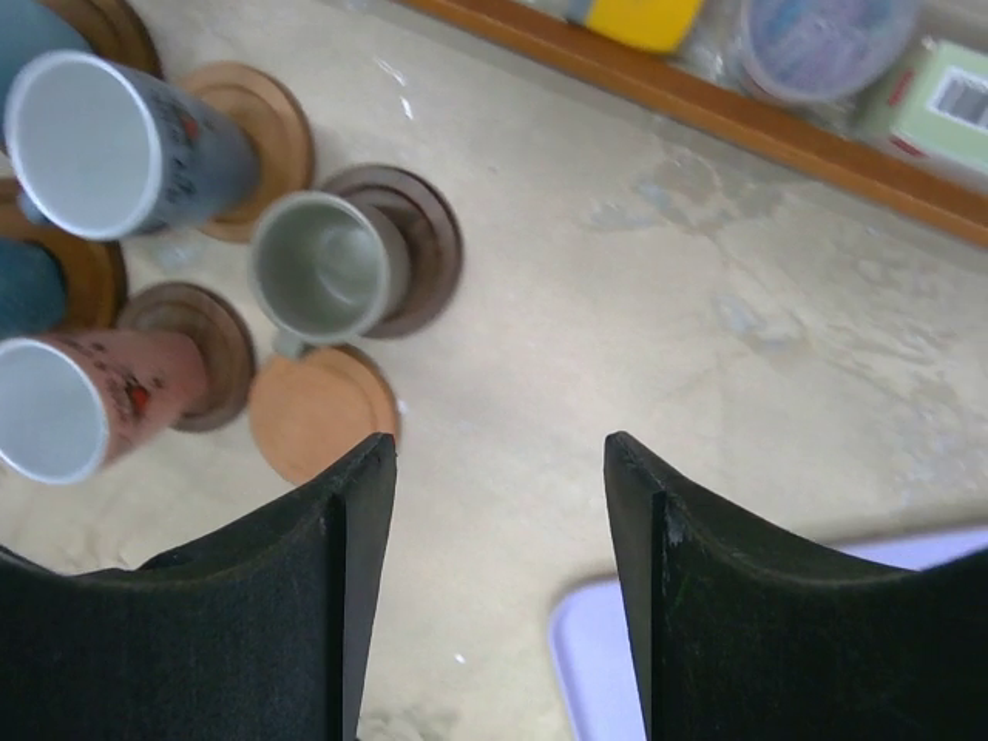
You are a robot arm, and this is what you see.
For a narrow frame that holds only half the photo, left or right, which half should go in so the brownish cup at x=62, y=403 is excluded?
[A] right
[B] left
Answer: [A]
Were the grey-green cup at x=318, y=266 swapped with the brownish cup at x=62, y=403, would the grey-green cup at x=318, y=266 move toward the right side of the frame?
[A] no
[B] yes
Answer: [A]
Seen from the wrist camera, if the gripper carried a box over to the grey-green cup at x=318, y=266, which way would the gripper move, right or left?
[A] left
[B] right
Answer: [A]
